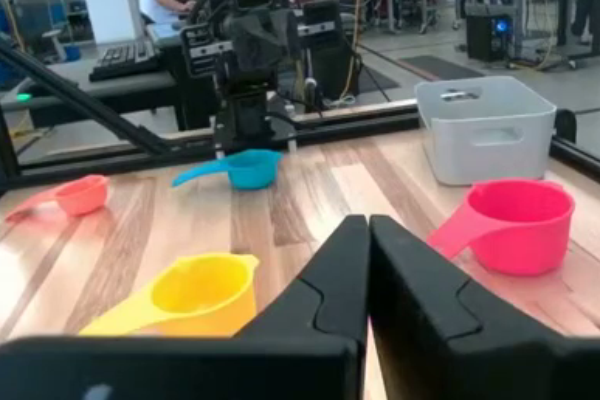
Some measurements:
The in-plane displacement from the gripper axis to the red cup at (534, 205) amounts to 17.1 cm right and 13.7 cm down.
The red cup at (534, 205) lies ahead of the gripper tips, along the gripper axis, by 29.5 cm.
